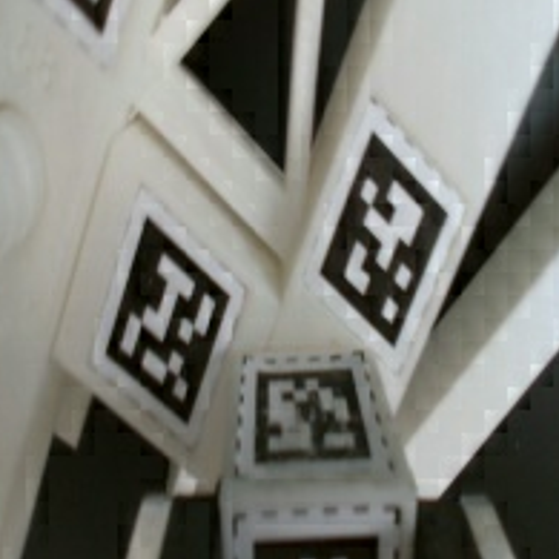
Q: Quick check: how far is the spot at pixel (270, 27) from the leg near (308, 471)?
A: The actual distance between the spot at pixel (270, 27) and the leg near (308, 471) is close to 5.3 inches.
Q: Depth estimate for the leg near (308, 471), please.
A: The depth of the leg near (308, 471) is 2.6 inches.
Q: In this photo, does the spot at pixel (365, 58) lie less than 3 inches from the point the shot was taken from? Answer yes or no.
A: No
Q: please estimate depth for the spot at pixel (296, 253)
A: The spot at pixel (296, 253) sits 3.8 inches from the camera.
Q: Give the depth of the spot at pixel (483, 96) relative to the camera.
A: From the lens, the spot at pixel (483, 96) is about 3.6 inches away.
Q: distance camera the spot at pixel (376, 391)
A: The depth of the spot at pixel (376, 391) is 3.1 inches.
